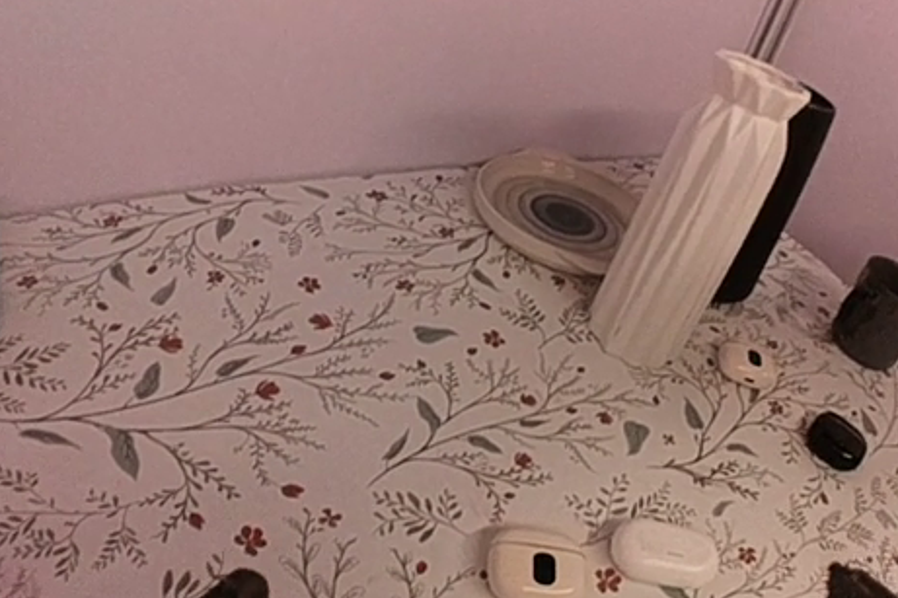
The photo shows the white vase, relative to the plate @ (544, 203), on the right.
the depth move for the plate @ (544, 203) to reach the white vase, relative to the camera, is closer
